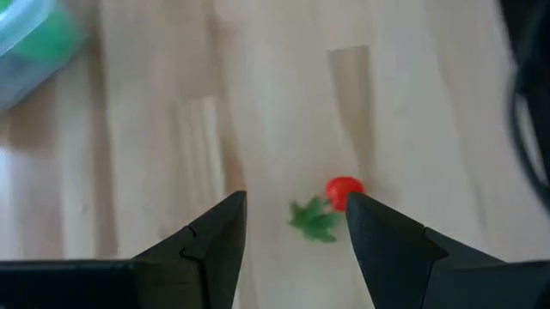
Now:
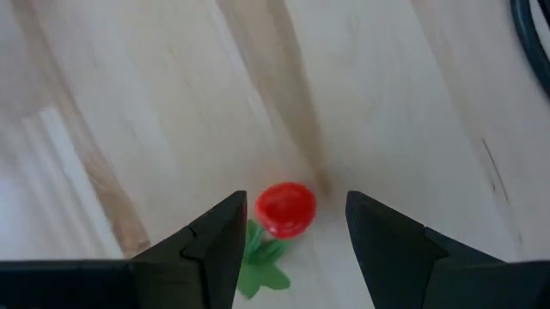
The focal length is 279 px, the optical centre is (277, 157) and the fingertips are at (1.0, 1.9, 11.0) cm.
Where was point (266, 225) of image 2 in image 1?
[330, 201]
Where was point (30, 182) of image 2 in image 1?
[181, 139]
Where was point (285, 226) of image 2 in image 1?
[342, 202]
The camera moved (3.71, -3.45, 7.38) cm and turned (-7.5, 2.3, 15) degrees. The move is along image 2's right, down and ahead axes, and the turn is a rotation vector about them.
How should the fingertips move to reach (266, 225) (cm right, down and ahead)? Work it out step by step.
Match in image 1: (330, 201)
Lens distortion: small
Without the rotation = (330, 201) rotated by (7.5, -2.3, -15) degrees = (323, 151)
Shift in y = 151 - 225 = -74 px
Pixels from centre = 151 - 157 = -6 px
Depth = (focal length · move down - pixels from centre · move ahead) / shift = (279 · (-3.45) - (-6) · 7.38) / (-74) = (-962.55 - (-44.28)) / (-74) = -918.27 / (-74) = 12.4 cm
Right of the camera = (x - centre x) · depth / focal length = (266 - 277) · 12.4 / 279 = -0.5 cm
Down from the camera = (y - centre y) · depth / focal length = (225 - 157) · 12.4 / 279 = 3.0 cm
From the fingertips = (right, down, depth) - fingertips = (-0.5, 3.0, 12.4) - (1.0, 1.9, 11.0) = (-1.5, 1.1, 1.4) cm
Is that point where the fingertips would close? maybe
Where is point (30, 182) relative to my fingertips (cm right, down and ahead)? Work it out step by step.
Match in image 1: (181, 139)
Lens distortion: small
Without the rotation = (181, 139) rotated by (7.5, -2.3, -15) degrees = (161, 130)
Shift in x = 161 - 30 = 131 px
Pixels from centre = 161 - 277 = -116 px
Depth = (focal length · move right - pixels from centre · move ahead) / shift = (279 · 3.71 - (-116) · 7.38) / 131 = (1035.09 - (-856.08)) / 131 = 1891.17 / 131 = 14.4 cm
Right of the camera ≈ -12.9 cm
Down from the camera ≈ 1.3 cm
From the fingertips = (right, down, depth) - fingertips = (-12.9, 1.3, 14.4) - (1.0, 1.9, 11.0) = (-13.9, -0.6, 3.4) cm
Is that point where the fingertips would close? no
